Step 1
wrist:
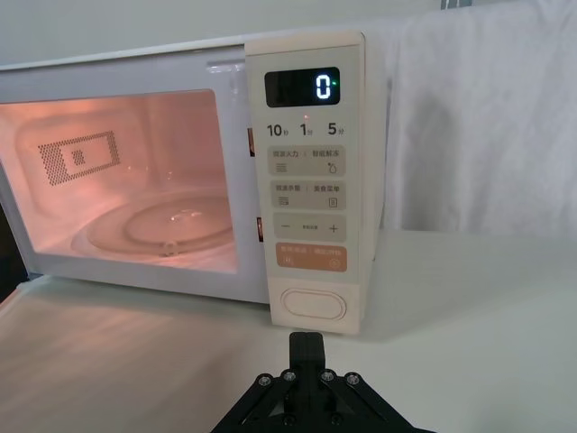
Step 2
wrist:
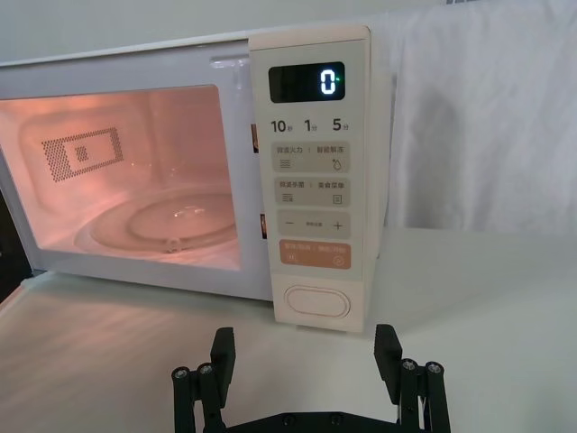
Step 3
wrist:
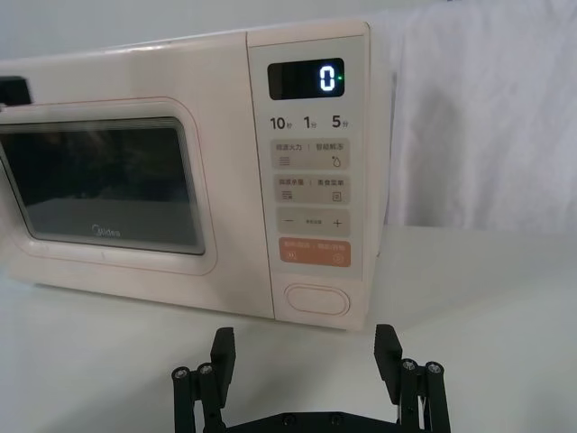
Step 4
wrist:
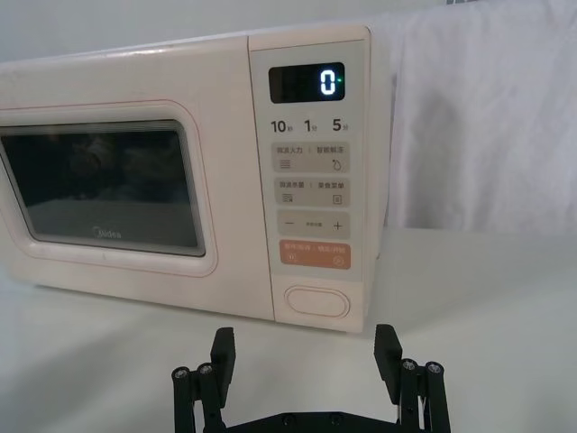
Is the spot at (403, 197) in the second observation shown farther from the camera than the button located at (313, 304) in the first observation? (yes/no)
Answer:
Yes.
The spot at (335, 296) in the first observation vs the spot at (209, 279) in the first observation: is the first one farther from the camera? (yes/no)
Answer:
No.
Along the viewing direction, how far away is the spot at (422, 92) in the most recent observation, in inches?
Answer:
21.0 inches.
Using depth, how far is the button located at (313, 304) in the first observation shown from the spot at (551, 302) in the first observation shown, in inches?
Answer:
9.8 inches.
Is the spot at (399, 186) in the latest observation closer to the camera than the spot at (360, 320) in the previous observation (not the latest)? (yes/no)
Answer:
No.
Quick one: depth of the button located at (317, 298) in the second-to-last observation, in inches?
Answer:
12.0 inches.
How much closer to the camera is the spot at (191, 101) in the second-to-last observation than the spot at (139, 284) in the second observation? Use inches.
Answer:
6.0 inches.
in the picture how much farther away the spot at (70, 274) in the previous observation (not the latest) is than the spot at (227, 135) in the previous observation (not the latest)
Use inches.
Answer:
4.7 inches.
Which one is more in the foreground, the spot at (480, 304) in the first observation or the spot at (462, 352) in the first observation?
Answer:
The spot at (462, 352) in the first observation.
